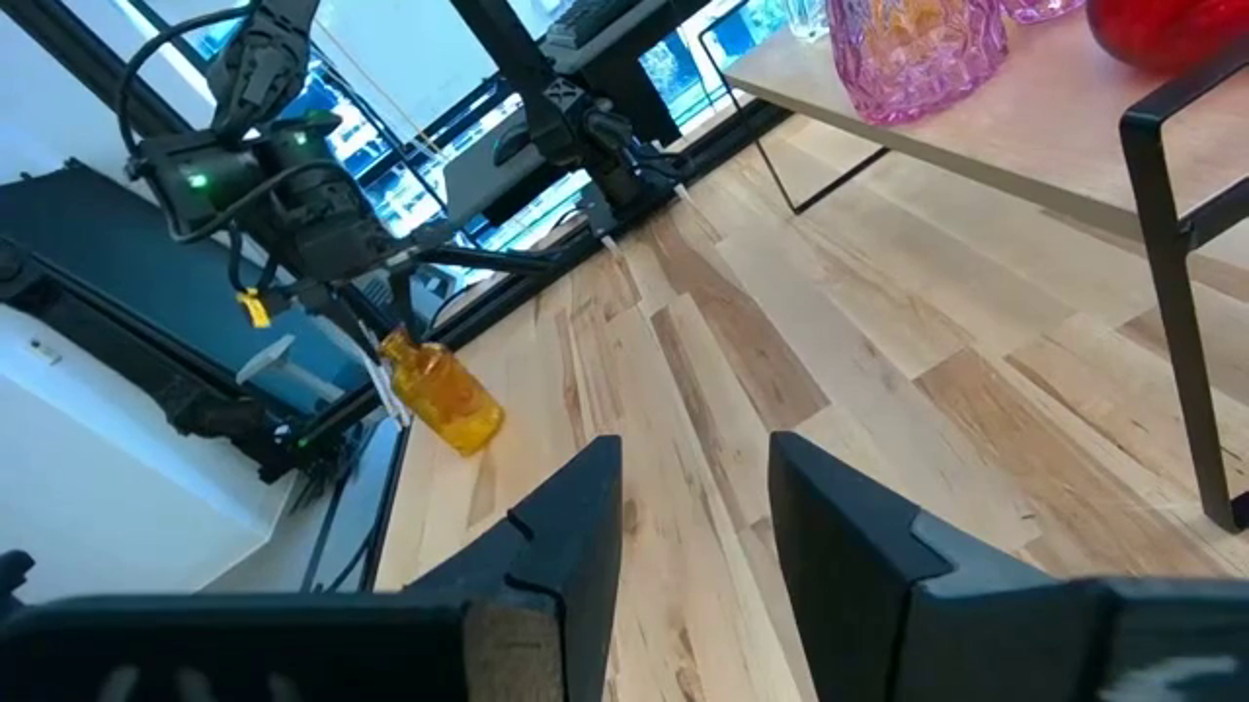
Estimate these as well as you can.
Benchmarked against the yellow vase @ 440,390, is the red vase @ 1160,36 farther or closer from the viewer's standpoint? closer
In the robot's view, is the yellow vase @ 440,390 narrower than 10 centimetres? Yes
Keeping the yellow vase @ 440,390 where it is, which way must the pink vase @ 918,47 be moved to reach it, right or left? left
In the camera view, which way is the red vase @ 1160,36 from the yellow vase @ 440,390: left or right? right
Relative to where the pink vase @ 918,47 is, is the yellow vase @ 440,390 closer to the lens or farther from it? farther
